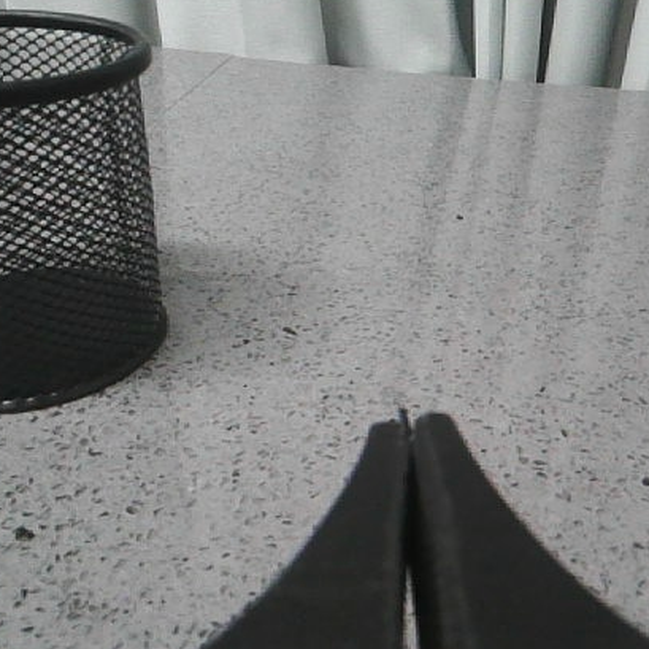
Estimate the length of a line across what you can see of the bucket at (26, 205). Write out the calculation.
True size ≈ 12.5 cm
Opposite edges: (33, 11), (33, 410)
Size in the image = 410 - 11 = 399 px
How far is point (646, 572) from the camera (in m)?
0.189
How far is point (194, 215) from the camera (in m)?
0.345
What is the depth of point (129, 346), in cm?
24.0
